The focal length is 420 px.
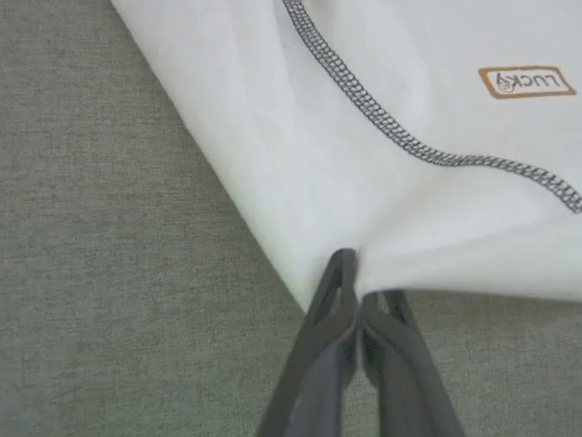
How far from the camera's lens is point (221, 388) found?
14.8 cm

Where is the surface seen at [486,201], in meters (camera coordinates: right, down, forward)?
(0.059, -0.005, 0.121)

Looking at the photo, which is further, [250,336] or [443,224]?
[250,336]

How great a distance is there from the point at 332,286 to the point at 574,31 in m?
0.215

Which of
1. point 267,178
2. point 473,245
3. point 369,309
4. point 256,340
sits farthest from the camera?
point 256,340

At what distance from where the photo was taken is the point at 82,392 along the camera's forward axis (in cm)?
14.3

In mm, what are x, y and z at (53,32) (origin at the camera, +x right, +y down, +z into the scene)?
(-94, -74, 178)

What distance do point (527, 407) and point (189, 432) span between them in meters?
0.132

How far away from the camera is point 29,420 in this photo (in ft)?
0.459

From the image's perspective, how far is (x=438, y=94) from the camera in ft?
0.589

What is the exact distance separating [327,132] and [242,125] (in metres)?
0.039

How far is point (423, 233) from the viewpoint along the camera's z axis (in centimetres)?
11.3

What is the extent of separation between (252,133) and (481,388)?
131 mm

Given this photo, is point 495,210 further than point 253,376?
No

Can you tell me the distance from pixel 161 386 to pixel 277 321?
1.74 inches

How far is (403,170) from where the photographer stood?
0.157 meters

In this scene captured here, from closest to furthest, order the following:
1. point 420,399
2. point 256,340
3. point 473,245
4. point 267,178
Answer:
point 420,399 → point 473,245 → point 267,178 → point 256,340

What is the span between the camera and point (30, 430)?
13.9 centimetres

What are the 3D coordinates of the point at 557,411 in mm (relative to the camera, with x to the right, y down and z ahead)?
(112, 81, 161)

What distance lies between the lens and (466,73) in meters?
0.187

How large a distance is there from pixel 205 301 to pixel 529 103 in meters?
0.165

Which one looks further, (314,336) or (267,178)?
(267,178)

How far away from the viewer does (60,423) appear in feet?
0.462
